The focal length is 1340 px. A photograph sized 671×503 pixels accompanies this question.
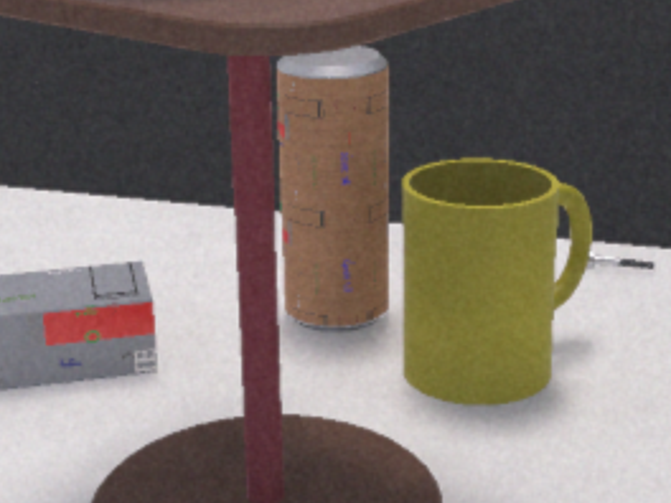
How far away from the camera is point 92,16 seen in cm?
34.5

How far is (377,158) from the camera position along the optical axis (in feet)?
2.08

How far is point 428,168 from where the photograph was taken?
1.995 feet

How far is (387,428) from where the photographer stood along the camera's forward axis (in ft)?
1.87

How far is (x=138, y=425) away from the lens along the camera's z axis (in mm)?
577
